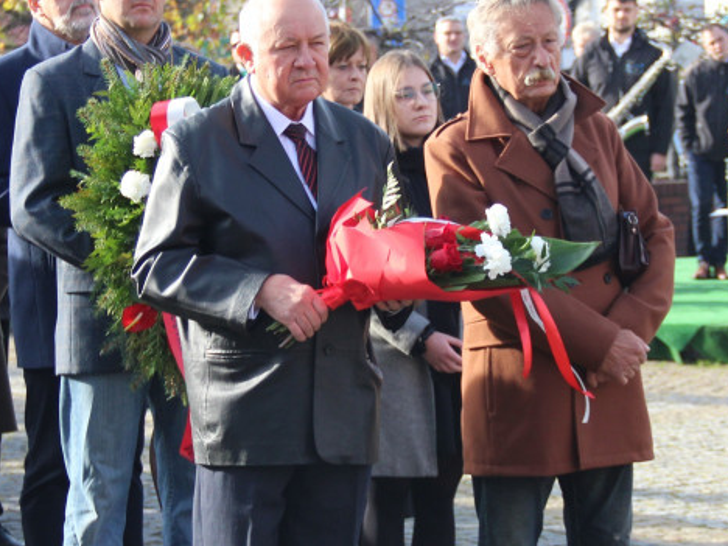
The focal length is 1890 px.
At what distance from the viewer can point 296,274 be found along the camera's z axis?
4.74 metres

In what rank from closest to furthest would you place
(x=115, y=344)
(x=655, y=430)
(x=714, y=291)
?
(x=115, y=344)
(x=655, y=430)
(x=714, y=291)

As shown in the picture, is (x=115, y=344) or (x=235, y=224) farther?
(x=115, y=344)

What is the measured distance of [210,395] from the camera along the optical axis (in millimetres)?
4738

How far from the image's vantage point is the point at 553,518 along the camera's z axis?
8.81m

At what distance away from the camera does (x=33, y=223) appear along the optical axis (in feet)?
18.4

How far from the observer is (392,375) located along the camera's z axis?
20.2 ft

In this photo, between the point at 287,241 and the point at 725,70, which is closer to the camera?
the point at 287,241

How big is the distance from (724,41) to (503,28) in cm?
1203

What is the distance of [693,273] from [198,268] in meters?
13.2

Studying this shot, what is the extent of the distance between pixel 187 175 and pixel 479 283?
78 centimetres

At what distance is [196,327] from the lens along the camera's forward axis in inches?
189

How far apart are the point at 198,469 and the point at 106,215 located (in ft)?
2.56

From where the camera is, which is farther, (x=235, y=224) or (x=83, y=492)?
(x=83, y=492)

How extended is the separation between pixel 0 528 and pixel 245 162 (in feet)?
13.0

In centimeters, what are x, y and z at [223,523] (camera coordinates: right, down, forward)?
(-36, 63, 477)

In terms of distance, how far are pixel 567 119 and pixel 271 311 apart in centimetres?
111

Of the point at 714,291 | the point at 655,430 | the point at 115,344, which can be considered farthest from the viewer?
the point at 714,291

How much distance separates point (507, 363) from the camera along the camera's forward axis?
510cm

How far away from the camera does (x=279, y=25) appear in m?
4.69

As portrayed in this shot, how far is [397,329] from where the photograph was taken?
595 centimetres

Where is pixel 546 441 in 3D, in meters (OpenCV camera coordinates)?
(0.48, 0.44, 4.99)

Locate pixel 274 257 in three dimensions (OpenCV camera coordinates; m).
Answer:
(-0.22, -0.04, 4.70)
